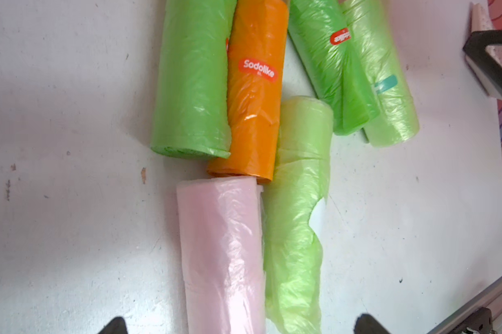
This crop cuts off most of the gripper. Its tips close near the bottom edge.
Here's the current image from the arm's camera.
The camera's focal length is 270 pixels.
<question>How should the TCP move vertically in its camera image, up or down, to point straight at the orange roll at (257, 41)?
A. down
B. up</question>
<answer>B</answer>
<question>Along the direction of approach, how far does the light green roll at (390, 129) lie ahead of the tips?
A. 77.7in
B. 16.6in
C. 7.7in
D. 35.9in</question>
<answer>C</answer>
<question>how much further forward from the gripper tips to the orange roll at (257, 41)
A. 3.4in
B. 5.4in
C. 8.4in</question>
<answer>B</answer>
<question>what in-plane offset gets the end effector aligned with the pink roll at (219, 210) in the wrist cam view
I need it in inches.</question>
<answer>left: 0.4in, up: 0.1in</answer>
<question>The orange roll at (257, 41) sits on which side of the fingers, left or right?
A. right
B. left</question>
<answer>A</answer>
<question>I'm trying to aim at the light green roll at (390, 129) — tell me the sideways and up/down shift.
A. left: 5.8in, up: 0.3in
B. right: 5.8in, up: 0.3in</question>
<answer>B</answer>
